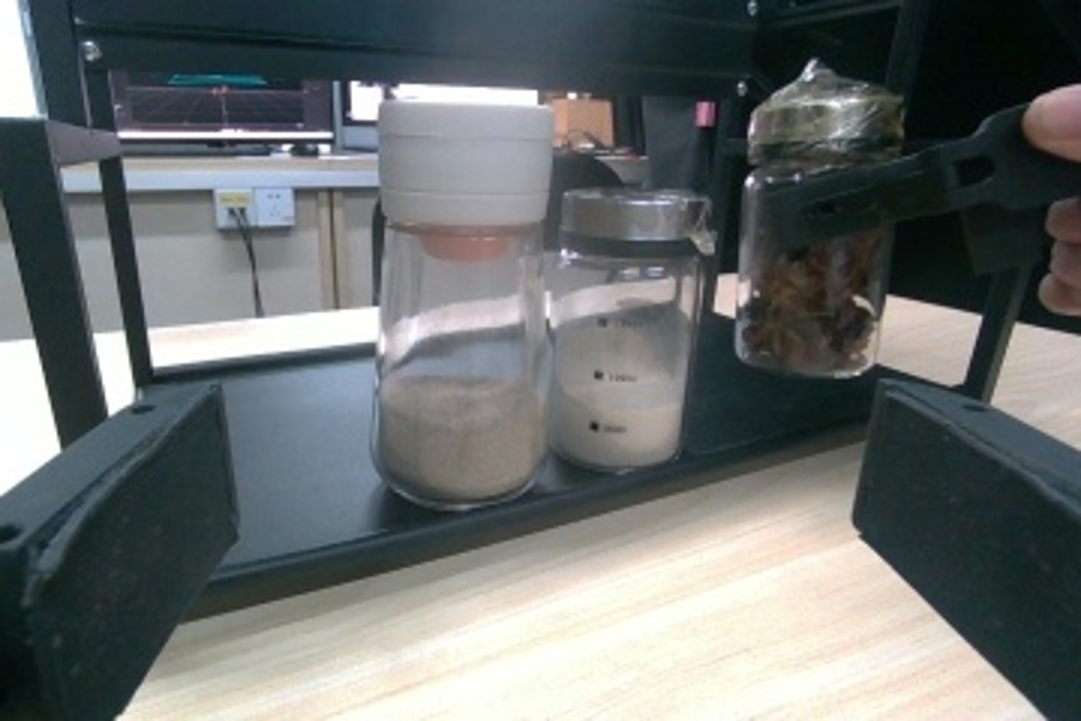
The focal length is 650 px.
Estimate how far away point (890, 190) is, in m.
0.212
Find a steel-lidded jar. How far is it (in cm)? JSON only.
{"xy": [626, 346], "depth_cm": 29.8}
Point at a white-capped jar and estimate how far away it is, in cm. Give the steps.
Location: (463, 301)
Edges: (458, 509), (467, 104)
Apparent span = √((467 − 458)² + (509 − 104)²) = 405 px
True span ≈ 16.1 cm
Distance from the camera = focal length × true span / apparent span = 650 × 16.1 / 405 = 25.8 cm
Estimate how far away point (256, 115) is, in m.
2.128
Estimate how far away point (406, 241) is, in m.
0.253
